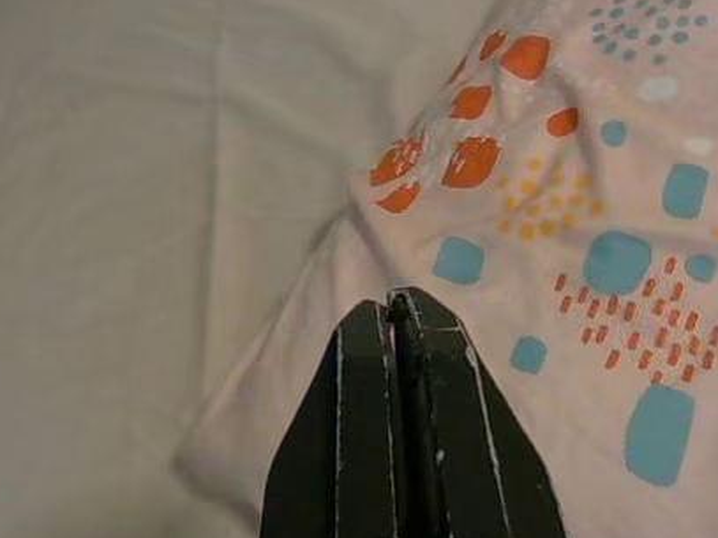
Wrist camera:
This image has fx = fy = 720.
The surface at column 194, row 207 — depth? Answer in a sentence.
From the lens, the surface at column 194, row 207 is about 580 mm away.
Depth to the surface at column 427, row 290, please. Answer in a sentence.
The depth at the surface at column 427, row 290 is 339 mm.
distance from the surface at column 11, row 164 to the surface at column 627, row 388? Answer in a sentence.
distance from the surface at column 11, row 164 to the surface at column 627, row 388 is roughly 579 mm
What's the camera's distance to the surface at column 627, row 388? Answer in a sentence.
From where the picture was taken, the surface at column 627, row 388 is about 290 mm away.
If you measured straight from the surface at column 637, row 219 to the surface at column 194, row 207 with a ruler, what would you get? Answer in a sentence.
The 3D distance between the surface at column 637, row 219 and the surface at column 194, row 207 comes to 366 mm.
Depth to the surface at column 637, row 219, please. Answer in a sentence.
The distance from the camera to the surface at column 637, row 219 is 317 mm.
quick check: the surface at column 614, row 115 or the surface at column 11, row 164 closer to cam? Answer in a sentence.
Looking at the surface at column 614, row 115 and the surface at column 11, row 164, the camera sits closer to the surface at column 614, row 115.
